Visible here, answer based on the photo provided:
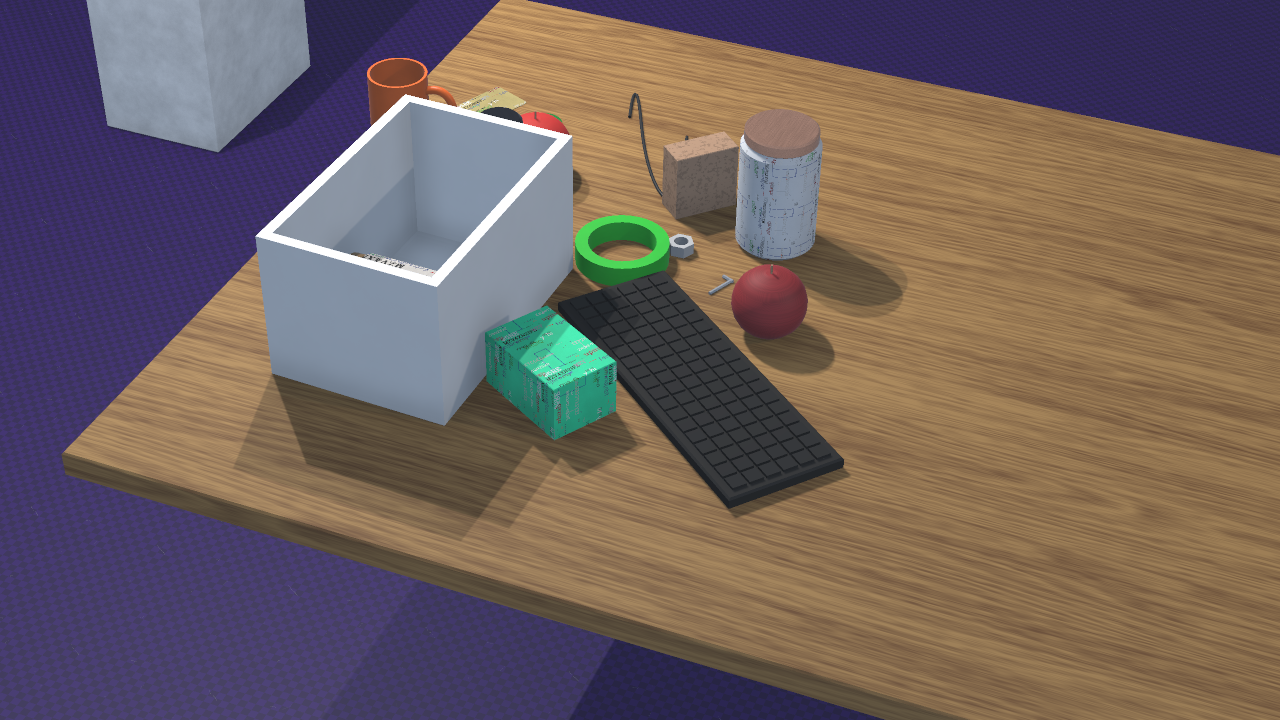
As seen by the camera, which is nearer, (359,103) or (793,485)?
(793,485)

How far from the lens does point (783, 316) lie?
2102 mm

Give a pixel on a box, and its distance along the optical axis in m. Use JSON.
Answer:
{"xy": [700, 175], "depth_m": 2.299}

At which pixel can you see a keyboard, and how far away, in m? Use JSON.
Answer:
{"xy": [701, 389], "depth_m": 2.050}

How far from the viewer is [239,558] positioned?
2.92 meters

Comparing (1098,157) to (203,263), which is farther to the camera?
(203,263)

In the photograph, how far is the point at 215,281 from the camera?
3.45 metres

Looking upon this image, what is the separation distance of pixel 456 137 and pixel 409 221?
128mm

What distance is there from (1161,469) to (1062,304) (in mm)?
277

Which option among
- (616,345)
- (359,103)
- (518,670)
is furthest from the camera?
(359,103)

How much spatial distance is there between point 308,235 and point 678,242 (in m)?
0.44

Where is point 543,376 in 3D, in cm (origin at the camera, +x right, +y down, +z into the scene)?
(-9.4, 1.6, 198.7)

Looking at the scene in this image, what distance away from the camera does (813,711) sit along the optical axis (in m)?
2.70

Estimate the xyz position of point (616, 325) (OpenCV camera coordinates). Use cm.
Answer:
(-2.5, -3.6, 213.3)

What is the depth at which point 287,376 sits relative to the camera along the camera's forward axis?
6.823 ft

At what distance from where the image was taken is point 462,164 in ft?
7.24

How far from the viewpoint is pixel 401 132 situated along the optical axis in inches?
86.21

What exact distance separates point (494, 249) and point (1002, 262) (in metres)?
0.60

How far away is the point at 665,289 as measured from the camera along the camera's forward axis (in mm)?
2185
